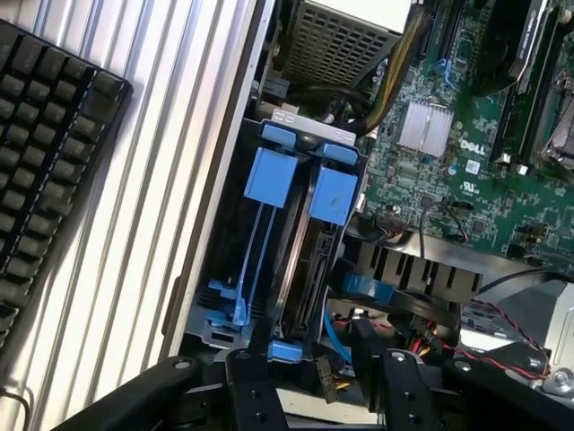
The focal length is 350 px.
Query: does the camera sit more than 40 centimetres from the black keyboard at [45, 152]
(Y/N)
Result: N
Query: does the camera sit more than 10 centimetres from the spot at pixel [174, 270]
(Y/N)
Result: Y
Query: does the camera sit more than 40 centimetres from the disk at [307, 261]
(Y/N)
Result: N
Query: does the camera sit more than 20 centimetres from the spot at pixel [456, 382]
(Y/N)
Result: N
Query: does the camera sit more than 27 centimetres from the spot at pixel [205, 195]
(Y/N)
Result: N
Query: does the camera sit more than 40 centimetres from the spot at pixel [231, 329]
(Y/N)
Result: N
